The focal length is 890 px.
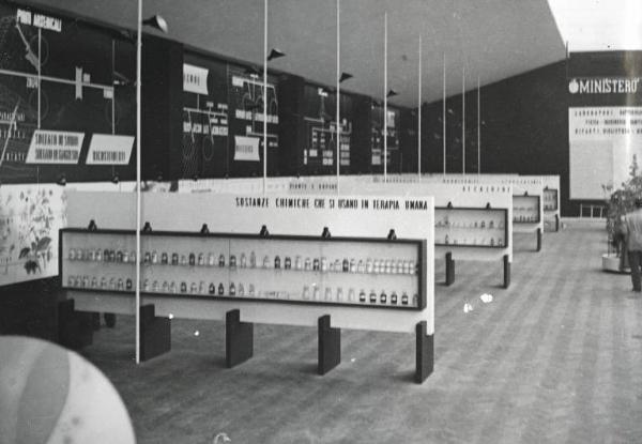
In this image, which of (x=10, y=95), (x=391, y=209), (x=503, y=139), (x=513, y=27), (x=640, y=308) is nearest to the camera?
(x=391, y=209)

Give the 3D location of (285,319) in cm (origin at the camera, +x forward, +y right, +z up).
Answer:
(786, -32, -86)

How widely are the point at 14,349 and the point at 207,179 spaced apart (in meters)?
9.36

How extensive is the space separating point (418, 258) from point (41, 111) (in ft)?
15.0

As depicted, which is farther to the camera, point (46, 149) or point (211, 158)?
point (211, 158)

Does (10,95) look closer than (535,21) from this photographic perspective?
Yes

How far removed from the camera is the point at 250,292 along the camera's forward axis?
7973 mm

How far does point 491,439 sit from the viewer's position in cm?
569

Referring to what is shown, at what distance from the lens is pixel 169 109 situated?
11.8 metres

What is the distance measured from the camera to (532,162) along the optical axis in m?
26.2

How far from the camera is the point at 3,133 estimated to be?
8.82 metres

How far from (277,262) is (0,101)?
10.9ft

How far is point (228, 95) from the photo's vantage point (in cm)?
1482

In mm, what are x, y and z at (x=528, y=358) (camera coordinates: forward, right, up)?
(8078, 1879, -1243)

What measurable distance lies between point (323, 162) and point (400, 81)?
10.4ft

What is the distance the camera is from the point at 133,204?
328 inches

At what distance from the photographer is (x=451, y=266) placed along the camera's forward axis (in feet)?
41.7

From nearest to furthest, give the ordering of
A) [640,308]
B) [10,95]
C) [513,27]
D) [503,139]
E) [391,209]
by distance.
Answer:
[391,209], [10,95], [640,308], [513,27], [503,139]

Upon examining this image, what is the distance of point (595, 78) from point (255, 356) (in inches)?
791

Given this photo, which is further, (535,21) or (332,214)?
(535,21)

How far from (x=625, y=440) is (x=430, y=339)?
2115 millimetres

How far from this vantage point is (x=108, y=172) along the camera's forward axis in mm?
10945

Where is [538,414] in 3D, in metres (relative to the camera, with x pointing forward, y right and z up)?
(6.26, 1.53, -1.35)
